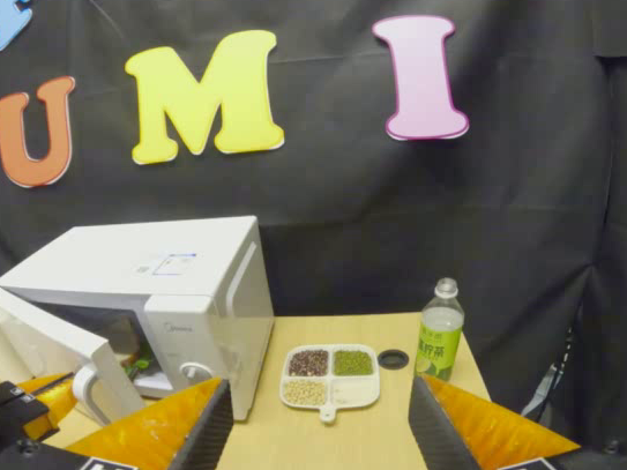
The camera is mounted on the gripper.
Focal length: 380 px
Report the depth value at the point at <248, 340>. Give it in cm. 53.5 cm
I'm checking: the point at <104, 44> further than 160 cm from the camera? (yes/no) no
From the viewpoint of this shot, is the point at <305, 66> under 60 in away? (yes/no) yes
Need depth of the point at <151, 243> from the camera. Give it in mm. 590 mm
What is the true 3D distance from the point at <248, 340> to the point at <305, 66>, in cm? 60.6 cm
